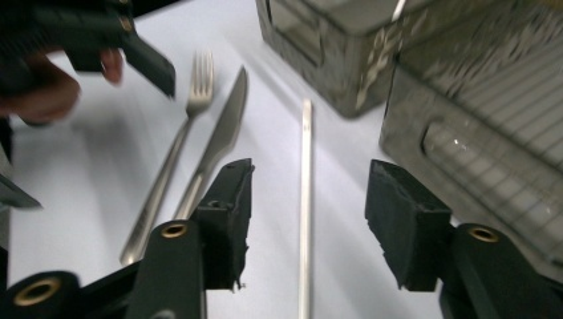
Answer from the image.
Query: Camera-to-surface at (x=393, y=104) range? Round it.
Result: 7 inches.
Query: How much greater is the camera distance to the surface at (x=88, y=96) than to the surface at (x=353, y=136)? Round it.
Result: 3 inches.
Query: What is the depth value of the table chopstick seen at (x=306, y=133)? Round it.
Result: 9 inches.
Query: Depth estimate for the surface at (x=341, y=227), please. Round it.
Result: 7 inches.
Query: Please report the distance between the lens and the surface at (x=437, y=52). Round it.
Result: 7 inches.
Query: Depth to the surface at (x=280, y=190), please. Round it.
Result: 8 inches.
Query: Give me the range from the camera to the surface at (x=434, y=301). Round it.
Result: 6 inches.
